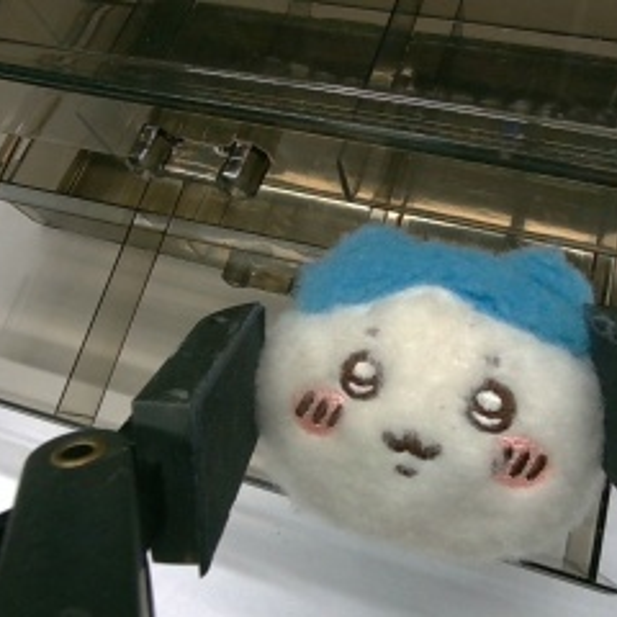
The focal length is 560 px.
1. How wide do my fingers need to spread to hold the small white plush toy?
0.053m
